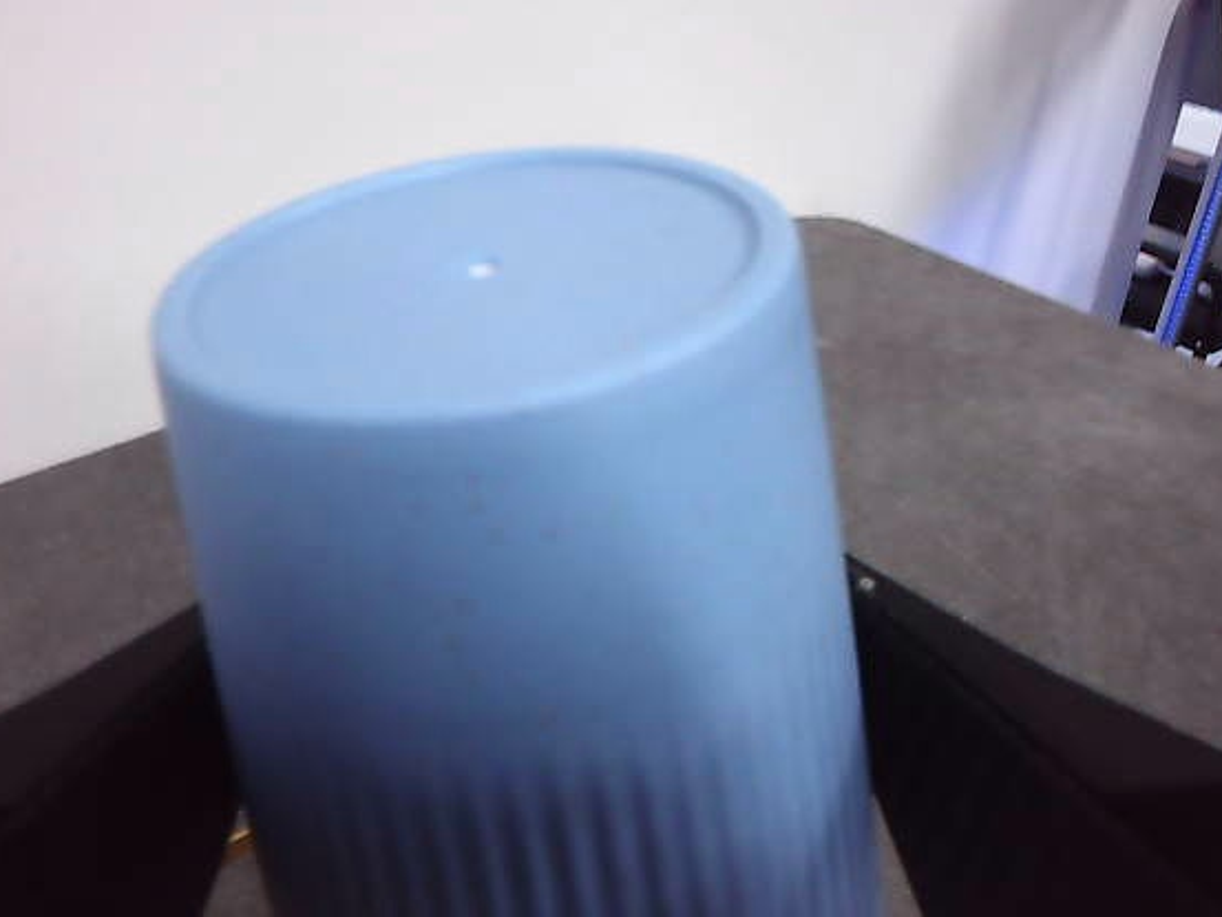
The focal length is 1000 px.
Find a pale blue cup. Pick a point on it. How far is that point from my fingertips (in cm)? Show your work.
Where the fingertips would meet: pixel (555, 590), depth ≈ 13.3 cm
Pale blue cup: pixel (498, 414), depth ≈ 7.1 cm
Ahead = object depth - fingertip depth = 7.1 - 13.3 = -6.2 cm
Right of the fingertips ≈ -0.4 cm
Down from the fingertips ≈ -2.5 cm
Straight-line distance = sqrt(ahead^2 + right^2 + down^2) = sqrt((-6.2)^2 + (-0.4)^2 + (-2.5)^2) = 6.7 cm
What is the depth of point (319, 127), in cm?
60.8
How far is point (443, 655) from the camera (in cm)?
7.6
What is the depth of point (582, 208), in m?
0.094
